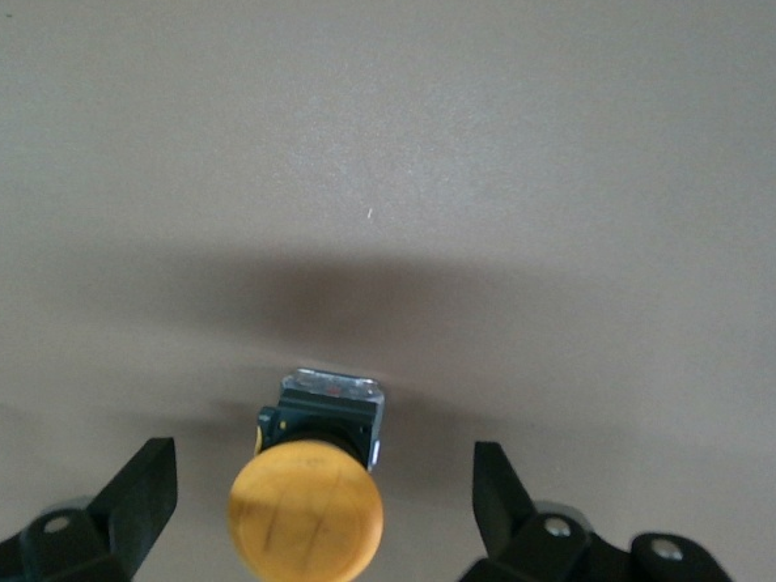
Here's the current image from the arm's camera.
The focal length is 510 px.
Operator: Is the yellow button at 306,513 left or right of the gripper, and by how much? Use a full sentence.
Robot: For the fingers to line up with the yellow button at 306,513, the hand should shift 3 millimetres left.
